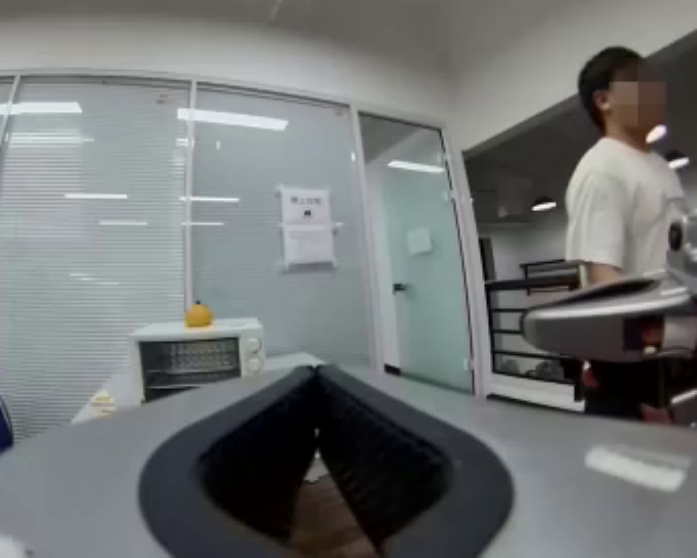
[INFO] the spot at x=403, y=127/the spot at x=178, y=311 closer to camera: the spot at x=178, y=311
[INFO] the spot at x=356, y=140 → the spot at x=403, y=127 length: 1.8 ft
[INFO] the spot at x=174, y=174/the spot at x=313, y=323 farther from lens: the spot at x=313, y=323
[INFO] the spot at x=66, y=182 depth from viewpoint: 3.6 ft
[INFO] distance between the spot at x=358, y=180 and the spot at x=174, y=174: 3.7 ft
[INFO] viewer distance to the spot at x=356, y=140: 6.3 ft
[INFO] measured depth of the spot at x=358, y=180: 6.3 ft
